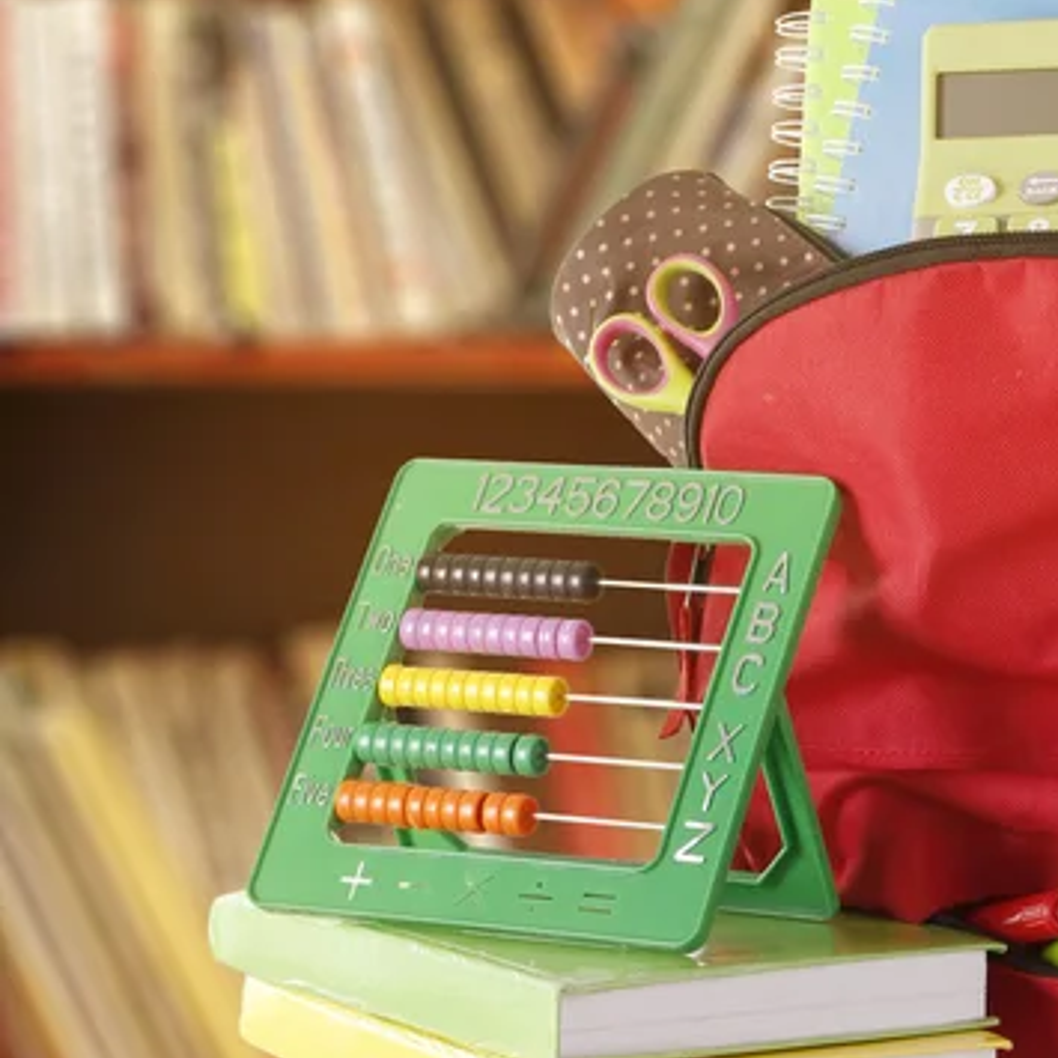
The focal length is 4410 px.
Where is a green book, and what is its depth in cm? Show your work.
Location: (624, 982)
Edges: (213, 952), (982, 993)
Size in pixels = sqrt((982 - 213)**2 + (993 - 952)**2) = 770 px
Actual size ~ 21.3 cm
Depth = focal length * actual size / size in pixels = 4410 * 21.3 / 770 = 122.0 cm
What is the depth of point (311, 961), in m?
1.289
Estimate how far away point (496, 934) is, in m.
1.250
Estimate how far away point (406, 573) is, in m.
1.326
